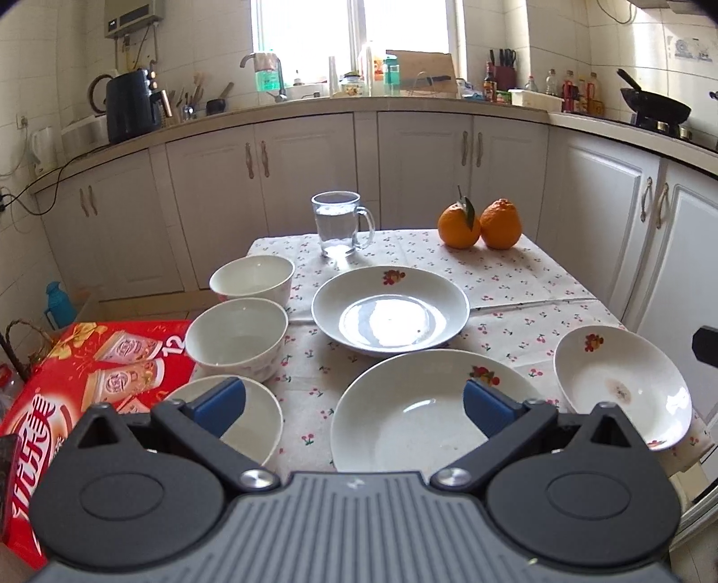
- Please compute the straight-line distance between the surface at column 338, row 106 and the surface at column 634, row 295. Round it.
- 121 cm.
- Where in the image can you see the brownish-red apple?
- Not found.
